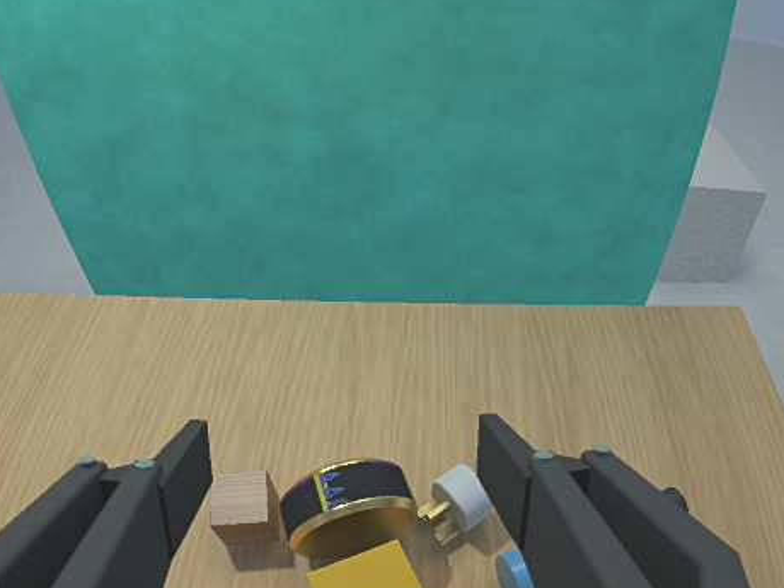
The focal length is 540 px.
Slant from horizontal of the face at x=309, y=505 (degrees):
32°
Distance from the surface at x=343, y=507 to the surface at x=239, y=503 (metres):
0.089 m
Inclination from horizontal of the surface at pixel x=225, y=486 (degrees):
0°
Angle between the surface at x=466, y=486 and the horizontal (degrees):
1°
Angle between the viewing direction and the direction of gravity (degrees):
45°
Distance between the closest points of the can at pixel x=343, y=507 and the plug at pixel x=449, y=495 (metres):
0.007 m
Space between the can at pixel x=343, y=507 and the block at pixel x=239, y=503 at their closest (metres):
0.009 m
